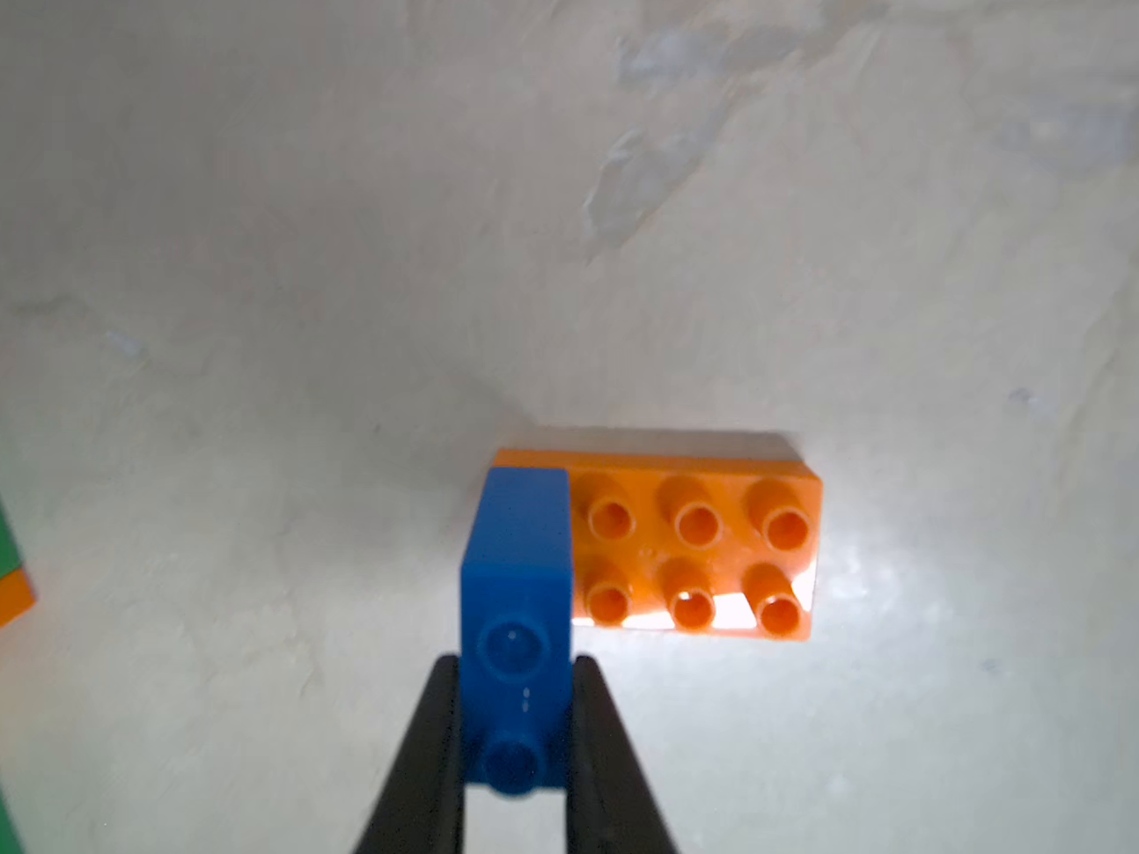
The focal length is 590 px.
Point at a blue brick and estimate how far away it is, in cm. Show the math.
Location: (518, 573)
Edges: (461, 632), (570, 632)
Apparent span = 570 - 461 = 109 px
Physical span: about 1.6 cm
Distance = focal length * physical span / apparent span = 590 * 1.6 / 109 = 8.7 cm
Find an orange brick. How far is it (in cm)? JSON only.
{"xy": [698, 564], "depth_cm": 11.5}
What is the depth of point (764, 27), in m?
0.10
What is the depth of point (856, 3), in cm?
10.1
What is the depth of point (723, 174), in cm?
10.8
